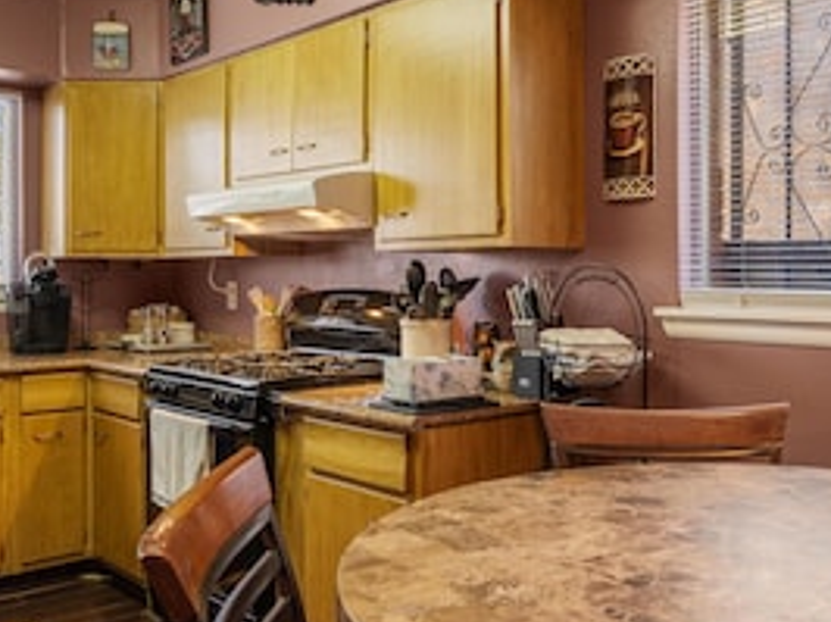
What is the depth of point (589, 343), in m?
2.457
